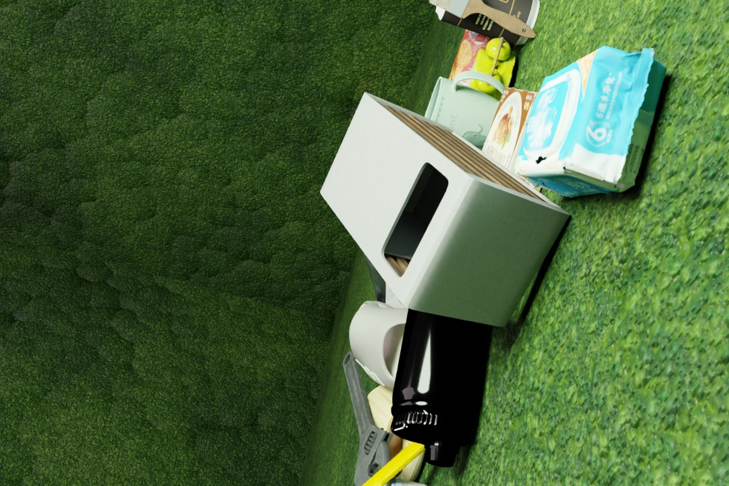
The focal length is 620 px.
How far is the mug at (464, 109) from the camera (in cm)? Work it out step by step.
Endpoints: (480, 72), (456, 133)
Actual span ≈ 8.7 cm
Apparent span = √((480 - 456)² + (133 - 72)²) = 66 px
Depth = focal length · actual span / apparent span = 620 · 8.7 / 66 = 81.7 cm
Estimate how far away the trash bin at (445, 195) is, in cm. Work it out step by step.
Endpoints: (333, 160), (534, 278)
Actual span ≈ 22.1 cm
Apparent span = √((534 - 333)² + (278 - 160)²) = 233 px
Depth = focal length · actual span / apparent span = 620 · 22.1 / 233 = 58.8 cm
